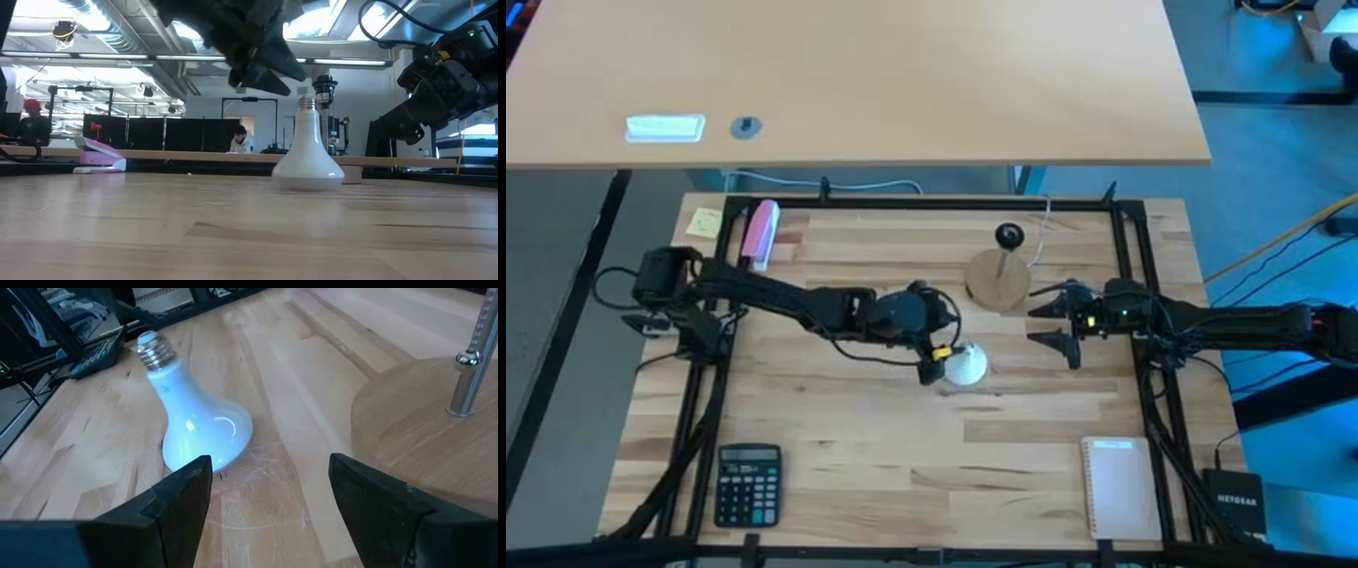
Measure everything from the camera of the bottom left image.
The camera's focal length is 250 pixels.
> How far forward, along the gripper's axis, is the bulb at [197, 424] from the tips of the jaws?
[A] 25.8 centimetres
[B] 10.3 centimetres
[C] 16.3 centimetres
[B] 10.3 centimetres
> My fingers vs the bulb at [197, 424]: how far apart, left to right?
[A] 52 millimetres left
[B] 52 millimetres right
[A] 52 millimetres left
